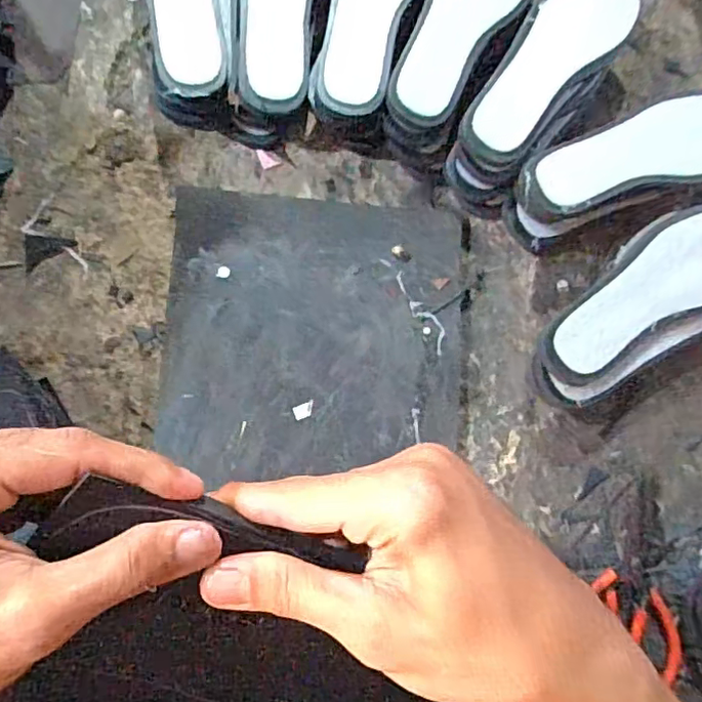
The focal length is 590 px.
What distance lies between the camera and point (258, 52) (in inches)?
23.00

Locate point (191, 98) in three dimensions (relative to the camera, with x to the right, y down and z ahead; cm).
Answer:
(-15.3, -23.9, 56.5)

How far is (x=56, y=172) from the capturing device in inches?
22.34

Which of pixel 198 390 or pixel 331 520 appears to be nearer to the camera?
pixel 331 520

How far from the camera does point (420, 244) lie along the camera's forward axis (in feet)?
2.07

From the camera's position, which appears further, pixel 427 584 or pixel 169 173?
pixel 169 173

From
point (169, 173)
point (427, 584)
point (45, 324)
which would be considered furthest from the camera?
point (169, 173)

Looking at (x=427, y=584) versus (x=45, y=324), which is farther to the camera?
(x=45, y=324)

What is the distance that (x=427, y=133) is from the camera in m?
0.62

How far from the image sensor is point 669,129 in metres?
0.69

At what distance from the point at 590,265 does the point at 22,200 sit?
23.13 inches

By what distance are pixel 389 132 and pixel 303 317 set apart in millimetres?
209

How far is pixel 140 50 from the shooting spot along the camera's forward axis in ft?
2.02

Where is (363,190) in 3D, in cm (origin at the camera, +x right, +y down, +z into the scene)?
(1.1, -16.8, 63.9)

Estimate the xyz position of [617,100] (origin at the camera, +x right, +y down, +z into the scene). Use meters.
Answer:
(0.288, -0.272, 0.701)

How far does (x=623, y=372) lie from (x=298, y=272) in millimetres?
323

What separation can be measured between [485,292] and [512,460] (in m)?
0.17

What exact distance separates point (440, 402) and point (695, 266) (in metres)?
0.27

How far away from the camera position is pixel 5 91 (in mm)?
573

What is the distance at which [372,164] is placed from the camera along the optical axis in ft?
2.11

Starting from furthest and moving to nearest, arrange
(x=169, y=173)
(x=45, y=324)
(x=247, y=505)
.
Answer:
(x=169, y=173)
(x=45, y=324)
(x=247, y=505)

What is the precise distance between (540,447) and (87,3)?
0.64 meters

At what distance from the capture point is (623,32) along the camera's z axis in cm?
64.1
